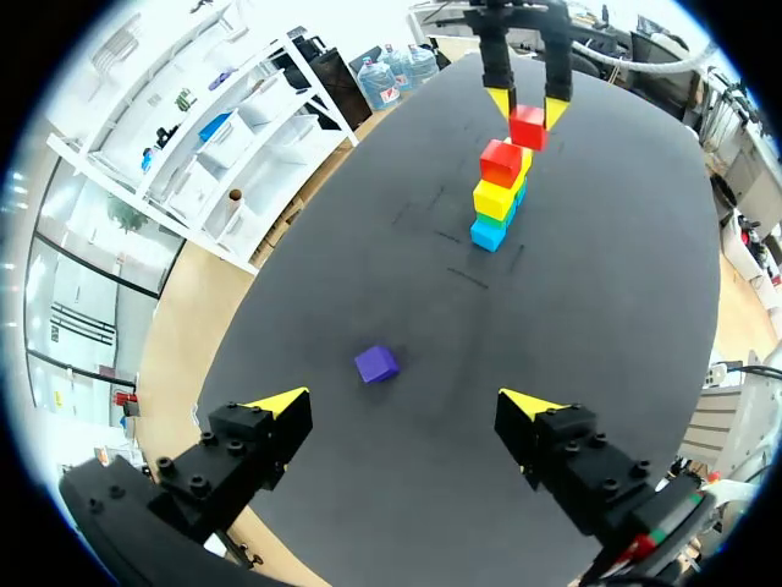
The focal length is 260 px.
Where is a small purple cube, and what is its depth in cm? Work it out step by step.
Position in the image: (375, 363)
Opposite edges: (368, 350), (383, 379)
Apparent span = sqrt((383 - 368)^2 + (379 - 350)^2) = 33 px
Physical span ≈ 3.4 cm
Depth = focal length * physical span / apparent span = 260 * 3.4 / 33 = 26.8 cm
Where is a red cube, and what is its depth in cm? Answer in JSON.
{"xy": [528, 119], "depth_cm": 15.6}
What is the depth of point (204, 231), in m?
1.157
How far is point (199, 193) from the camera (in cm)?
94.2
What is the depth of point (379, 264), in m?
0.326
